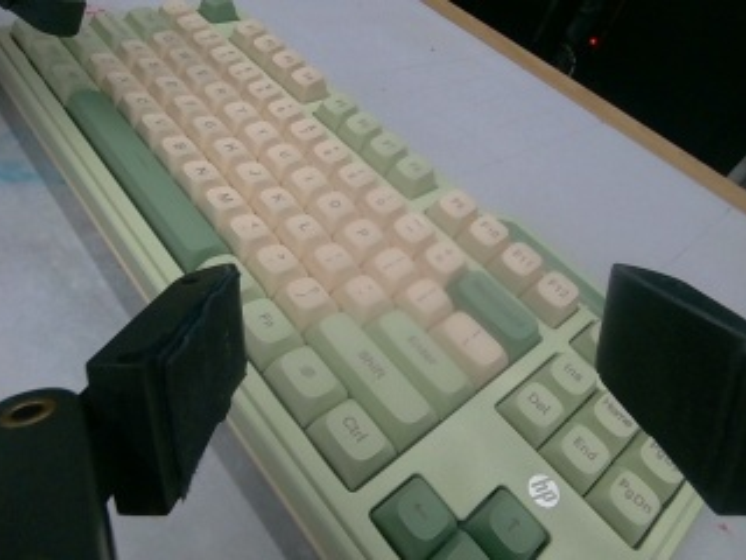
Input: To keep a tool well away from the Ctrl key seen at (x=353, y=444), on which side of the green space bar should it wait, left or right in the image?
[A] left
[B] right
Output: A
Input: Which side of the green space bar would you tap to send it toward the middle of the picture, right or left?
[A] right
[B] left
Output: B
